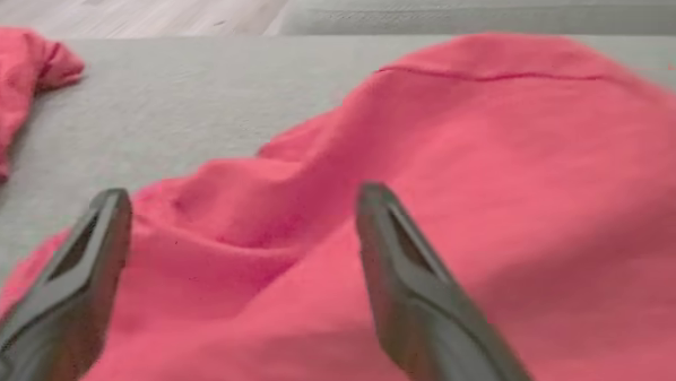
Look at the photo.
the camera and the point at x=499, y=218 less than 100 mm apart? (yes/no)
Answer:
no
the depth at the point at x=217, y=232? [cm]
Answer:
roughly 17.3 cm
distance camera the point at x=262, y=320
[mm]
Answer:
roughly 140 mm
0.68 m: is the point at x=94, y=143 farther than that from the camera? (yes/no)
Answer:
no
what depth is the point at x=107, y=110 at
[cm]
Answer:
roughly 32.8 cm
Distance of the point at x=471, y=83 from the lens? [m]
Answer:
roughly 0.188 m
